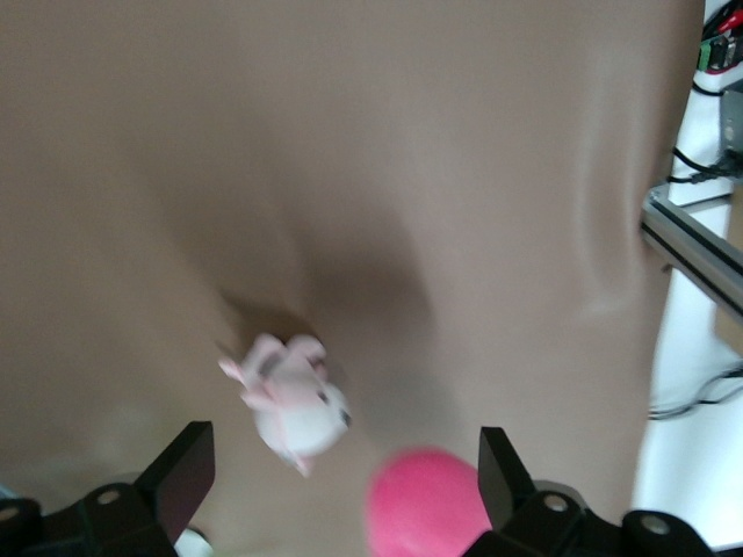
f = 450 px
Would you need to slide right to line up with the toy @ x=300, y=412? no
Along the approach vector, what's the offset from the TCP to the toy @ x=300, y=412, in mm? 375
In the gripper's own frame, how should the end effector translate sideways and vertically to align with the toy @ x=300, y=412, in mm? left by 82, down by 129
